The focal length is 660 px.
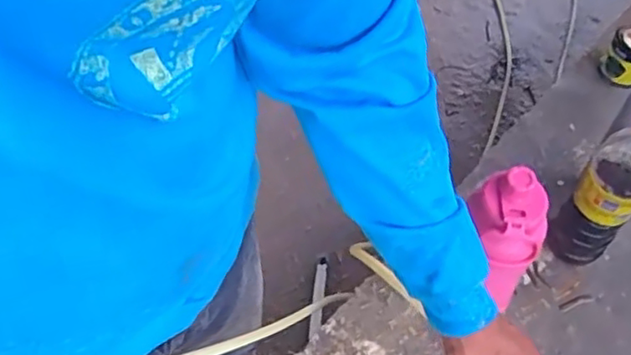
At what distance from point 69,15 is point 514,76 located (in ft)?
5.189

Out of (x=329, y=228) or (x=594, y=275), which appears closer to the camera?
(x=594, y=275)

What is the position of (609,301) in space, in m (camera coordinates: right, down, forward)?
(0.397, 0.168, 0.854)

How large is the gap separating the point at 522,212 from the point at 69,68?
0.504 metres

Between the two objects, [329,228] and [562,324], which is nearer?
[562,324]

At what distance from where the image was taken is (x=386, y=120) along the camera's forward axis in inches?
16.84

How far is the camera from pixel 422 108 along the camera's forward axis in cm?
43.6

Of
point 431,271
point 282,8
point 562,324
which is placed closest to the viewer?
point 282,8

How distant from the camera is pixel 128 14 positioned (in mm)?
241

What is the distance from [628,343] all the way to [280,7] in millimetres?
708

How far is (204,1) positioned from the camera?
26.3 cm

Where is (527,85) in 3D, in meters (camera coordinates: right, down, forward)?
(0.549, -0.237, 1.659)

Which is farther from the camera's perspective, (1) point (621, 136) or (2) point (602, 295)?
(2) point (602, 295)

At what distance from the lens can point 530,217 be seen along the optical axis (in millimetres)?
647

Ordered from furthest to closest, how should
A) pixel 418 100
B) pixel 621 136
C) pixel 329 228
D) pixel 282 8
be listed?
pixel 329 228, pixel 621 136, pixel 418 100, pixel 282 8

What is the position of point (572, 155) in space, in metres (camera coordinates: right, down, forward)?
(0.398, -0.035, 0.988)

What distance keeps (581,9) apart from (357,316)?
137.7 cm

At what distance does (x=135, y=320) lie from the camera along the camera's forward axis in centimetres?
38.4

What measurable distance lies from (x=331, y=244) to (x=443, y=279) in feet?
3.067

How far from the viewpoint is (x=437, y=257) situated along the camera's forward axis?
46.7cm

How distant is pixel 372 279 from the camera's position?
869mm

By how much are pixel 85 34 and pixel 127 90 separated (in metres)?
0.044

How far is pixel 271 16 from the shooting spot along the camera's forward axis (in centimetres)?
34.1
